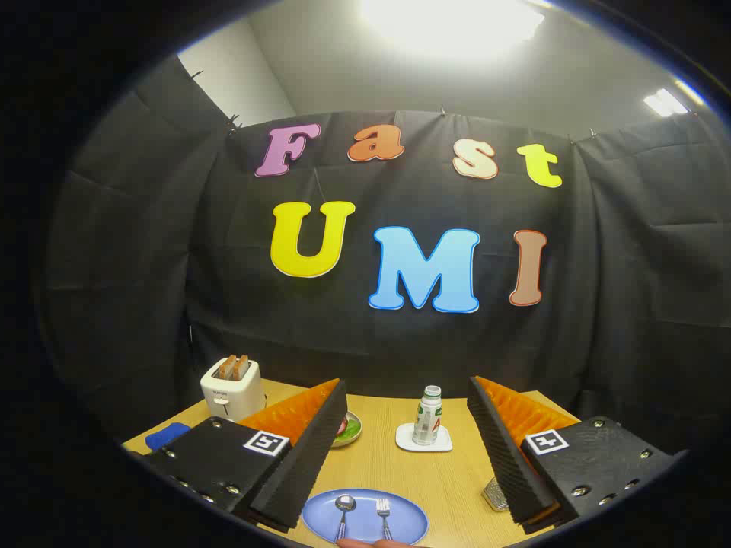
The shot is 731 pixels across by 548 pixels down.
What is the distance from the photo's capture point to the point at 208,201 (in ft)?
2.876

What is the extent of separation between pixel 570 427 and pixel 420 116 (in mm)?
1067

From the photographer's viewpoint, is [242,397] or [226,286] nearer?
[242,397]

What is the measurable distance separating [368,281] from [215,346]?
688 millimetres

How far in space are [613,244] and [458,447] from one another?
927 mm

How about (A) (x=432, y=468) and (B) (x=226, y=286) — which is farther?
(B) (x=226, y=286)

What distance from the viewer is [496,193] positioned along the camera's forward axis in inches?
28.00

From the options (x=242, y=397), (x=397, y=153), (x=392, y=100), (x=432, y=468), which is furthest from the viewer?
(x=392, y=100)

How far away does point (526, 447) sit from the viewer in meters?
0.050

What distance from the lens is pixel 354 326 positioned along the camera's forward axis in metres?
0.749

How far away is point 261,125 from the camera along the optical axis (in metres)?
0.882

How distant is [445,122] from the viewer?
75.9cm

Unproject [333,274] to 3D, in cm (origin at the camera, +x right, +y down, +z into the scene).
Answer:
(-9.9, 0.1, 76.9)

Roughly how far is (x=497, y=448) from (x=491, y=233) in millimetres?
761

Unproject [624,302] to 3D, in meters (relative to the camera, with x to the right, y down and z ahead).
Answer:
(0.867, 0.102, 0.495)

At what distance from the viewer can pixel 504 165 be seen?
714 millimetres

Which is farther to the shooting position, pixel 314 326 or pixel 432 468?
pixel 314 326

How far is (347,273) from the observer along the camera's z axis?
30.02 inches

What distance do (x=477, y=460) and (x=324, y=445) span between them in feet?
1.760

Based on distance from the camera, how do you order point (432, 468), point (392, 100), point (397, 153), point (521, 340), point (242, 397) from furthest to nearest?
point (392, 100)
point (397, 153)
point (521, 340)
point (242, 397)
point (432, 468)

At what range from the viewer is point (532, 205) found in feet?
2.259

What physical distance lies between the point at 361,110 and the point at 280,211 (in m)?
0.570

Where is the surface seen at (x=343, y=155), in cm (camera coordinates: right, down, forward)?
(-9.6, -48.1, 80.0)
